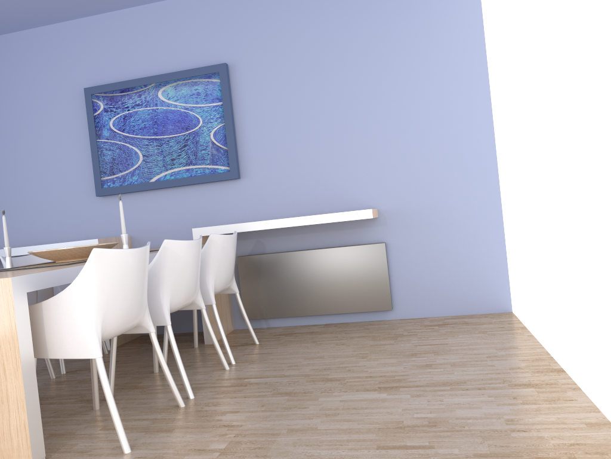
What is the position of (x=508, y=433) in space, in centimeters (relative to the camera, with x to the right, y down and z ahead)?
(71, 71, 185)

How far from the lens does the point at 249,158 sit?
4178mm

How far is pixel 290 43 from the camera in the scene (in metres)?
4.07

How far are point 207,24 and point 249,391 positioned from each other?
9.67ft

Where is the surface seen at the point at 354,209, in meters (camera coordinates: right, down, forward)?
(0.37, -0.15, 4.01)

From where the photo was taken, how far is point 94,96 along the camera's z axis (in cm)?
437

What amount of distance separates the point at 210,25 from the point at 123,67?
32.2 inches

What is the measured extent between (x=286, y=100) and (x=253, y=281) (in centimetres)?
143

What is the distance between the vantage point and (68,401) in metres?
2.78

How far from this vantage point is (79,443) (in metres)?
2.17

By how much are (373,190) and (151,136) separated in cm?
184

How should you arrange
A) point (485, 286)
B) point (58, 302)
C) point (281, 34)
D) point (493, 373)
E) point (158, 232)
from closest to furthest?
point (58, 302) < point (493, 373) < point (485, 286) < point (281, 34) < point (158, 232)

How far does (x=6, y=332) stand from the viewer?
1.96m

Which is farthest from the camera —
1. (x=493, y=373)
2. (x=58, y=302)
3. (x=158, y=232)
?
(x=158, y=232)

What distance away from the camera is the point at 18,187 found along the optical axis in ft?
15.2

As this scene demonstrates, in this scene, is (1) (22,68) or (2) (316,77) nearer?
(2) (316,77)

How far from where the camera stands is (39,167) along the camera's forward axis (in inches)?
180

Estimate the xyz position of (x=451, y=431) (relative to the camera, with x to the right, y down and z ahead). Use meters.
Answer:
(0.53, 0.73, 1.90)

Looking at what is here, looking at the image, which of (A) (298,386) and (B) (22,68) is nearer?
(A) (298,386)

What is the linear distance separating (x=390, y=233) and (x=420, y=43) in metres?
1.41

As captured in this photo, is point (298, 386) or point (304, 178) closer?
point (298, 386)

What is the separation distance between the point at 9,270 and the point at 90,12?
8.68 feet

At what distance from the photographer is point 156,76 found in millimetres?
4239
